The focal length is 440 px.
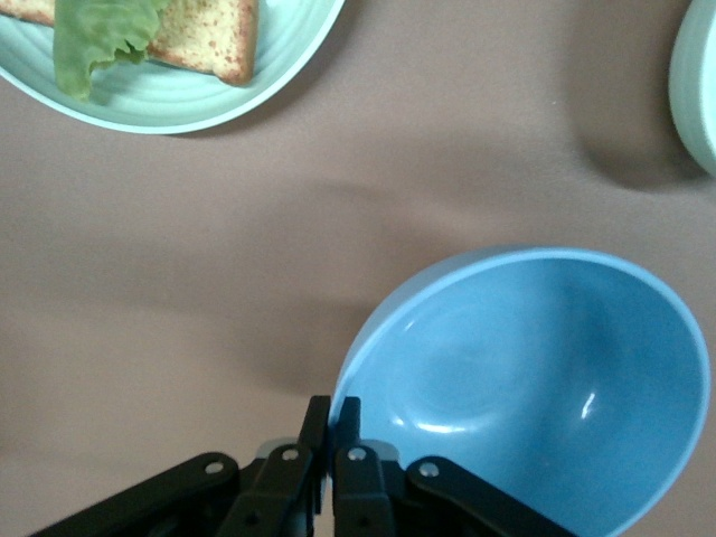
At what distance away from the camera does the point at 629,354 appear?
0.541 feet

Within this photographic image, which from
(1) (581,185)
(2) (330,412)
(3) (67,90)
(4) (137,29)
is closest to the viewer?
(2) (330,412)

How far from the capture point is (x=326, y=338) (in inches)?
10.43

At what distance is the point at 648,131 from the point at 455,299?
0.142 metres

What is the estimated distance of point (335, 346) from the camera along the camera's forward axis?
0.267 m

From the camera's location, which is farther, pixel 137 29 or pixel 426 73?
pixel 426 73

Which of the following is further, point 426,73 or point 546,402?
point 426,73

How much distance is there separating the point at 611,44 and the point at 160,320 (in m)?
0.286

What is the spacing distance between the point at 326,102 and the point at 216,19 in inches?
2.38

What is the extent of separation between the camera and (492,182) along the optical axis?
0.231m

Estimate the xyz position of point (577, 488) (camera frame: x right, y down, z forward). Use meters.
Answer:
(0.089, 0.088, 0.177)

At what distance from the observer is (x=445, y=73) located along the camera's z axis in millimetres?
213

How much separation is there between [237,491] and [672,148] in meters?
0.253

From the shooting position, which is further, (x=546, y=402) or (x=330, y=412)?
(x=546, y=402)

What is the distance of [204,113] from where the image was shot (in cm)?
20.4

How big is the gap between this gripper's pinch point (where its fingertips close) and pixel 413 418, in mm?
48

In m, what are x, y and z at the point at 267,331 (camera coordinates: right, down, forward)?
(-0.057, 0.036, 0.265)

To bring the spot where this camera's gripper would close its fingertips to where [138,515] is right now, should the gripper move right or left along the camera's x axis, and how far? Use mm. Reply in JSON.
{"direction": "left", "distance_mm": 38}

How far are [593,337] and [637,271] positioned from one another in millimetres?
55

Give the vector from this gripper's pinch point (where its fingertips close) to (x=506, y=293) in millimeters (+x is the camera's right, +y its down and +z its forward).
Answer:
(69, -54, 12)

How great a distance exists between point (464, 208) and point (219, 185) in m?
0.134

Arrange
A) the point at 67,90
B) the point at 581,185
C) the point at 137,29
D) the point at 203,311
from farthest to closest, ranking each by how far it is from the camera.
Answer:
the point at 203,311 > the point at 581,185 > the point at 67,90 > the point at 137,29

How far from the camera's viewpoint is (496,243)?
24.2 cm

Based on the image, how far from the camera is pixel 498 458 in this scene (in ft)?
0.642

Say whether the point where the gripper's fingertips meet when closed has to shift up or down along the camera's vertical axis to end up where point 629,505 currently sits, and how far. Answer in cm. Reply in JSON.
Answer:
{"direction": "down", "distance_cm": 2.5}

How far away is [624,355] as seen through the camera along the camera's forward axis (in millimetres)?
167

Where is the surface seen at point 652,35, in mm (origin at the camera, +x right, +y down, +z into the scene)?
(138, -113, 204)
